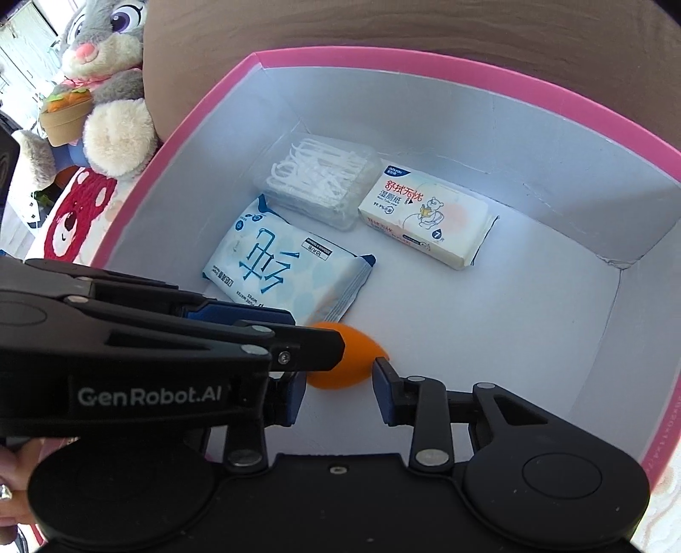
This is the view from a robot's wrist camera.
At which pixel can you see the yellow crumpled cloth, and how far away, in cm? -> Yellow crumpled cloth not found
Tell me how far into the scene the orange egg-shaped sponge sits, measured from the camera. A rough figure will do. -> 16 cm
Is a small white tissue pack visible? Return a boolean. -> True
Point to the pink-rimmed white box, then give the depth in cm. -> (468, 64), 10 cm
